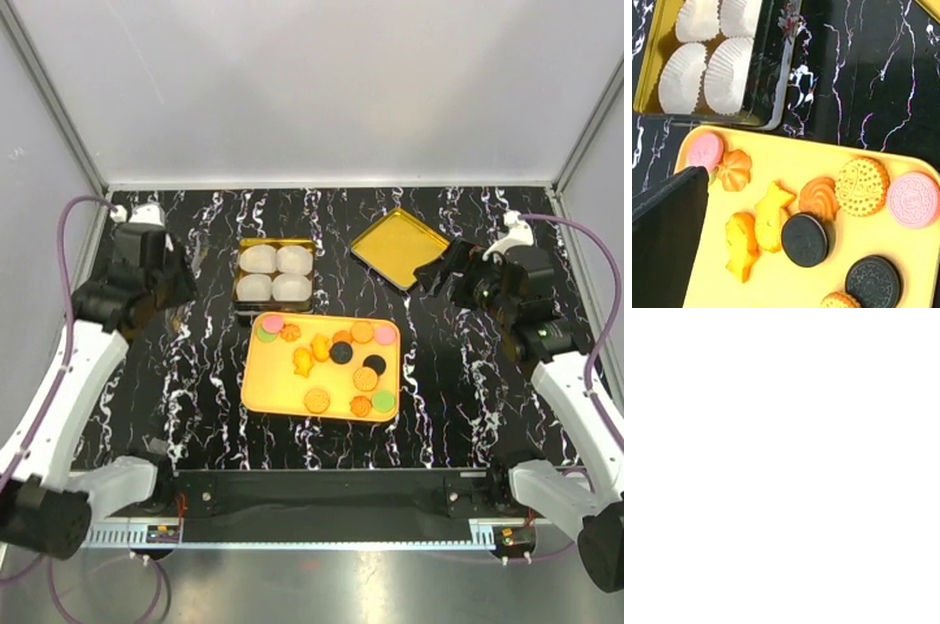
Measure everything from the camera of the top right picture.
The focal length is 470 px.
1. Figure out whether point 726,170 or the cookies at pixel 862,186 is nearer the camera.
cookies at pixel 862,186
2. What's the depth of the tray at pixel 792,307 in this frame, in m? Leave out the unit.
0.417
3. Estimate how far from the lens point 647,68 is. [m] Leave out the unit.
0.534
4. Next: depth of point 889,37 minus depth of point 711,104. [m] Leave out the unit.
-0.084
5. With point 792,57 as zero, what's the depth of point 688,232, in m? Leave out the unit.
-0.329
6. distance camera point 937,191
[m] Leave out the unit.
0.343
